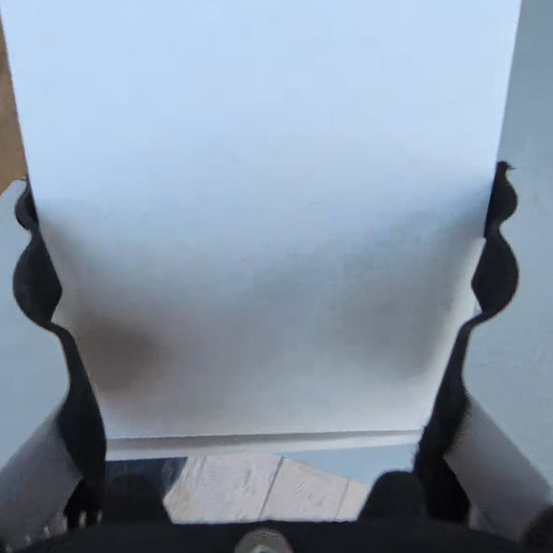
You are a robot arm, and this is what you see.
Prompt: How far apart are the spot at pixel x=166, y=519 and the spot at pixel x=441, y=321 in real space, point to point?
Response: 95 millimeters.

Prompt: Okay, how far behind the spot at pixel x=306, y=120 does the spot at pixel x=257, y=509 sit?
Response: 1196 millimeters.

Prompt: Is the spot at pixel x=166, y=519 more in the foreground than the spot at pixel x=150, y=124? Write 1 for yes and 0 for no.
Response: 1

